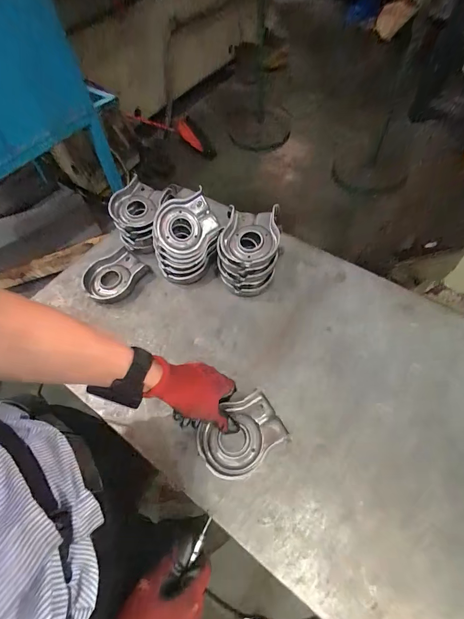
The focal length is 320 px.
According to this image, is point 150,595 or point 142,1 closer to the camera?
point 150,595

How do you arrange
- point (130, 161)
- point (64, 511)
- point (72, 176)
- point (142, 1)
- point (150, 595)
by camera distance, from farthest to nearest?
point (130, 161)
point (72, 176)
point (142, 1)
point (150, 595)
point (64, 511)

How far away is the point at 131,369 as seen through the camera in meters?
0.36

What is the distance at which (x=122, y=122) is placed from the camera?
5.781 feet

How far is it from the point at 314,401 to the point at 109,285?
0.45 metres

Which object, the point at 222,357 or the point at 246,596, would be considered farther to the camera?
the point at 246,596

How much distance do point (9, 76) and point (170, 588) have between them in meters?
1.51

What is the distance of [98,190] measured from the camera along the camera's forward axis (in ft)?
5.82

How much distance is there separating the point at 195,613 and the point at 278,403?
0.27m

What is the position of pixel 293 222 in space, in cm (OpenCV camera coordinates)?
(31.6, -44.8, 163.9)

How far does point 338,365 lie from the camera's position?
1.742ft

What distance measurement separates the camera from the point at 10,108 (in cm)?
119.4

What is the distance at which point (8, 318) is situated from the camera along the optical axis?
0.28 m

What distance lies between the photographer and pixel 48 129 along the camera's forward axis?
48.14 inches

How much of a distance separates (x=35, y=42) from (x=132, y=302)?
93.4cm

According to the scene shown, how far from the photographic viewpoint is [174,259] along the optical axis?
1.995 feet

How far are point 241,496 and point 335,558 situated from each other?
0.14 m

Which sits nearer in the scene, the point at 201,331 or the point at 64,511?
the point at 64,511

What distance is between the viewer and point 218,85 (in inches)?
94.22

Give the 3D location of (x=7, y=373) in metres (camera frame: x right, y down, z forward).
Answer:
(-0.209, 0.059, 0.292)

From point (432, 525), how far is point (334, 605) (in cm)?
16.4

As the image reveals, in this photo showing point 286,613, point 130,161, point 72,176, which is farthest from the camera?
point 130,161

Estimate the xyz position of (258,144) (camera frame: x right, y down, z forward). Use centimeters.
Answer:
(18.9, -119.1, 229.6)
